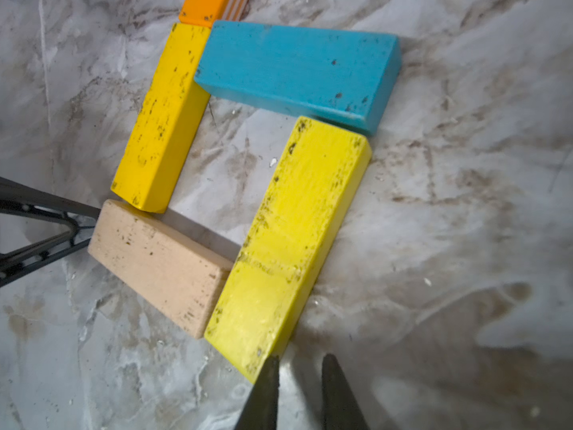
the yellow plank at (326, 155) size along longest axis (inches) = 3.4
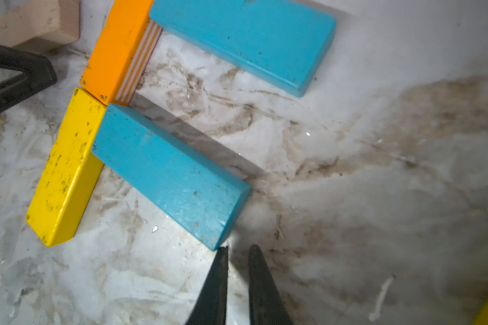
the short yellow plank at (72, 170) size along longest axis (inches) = 3.5
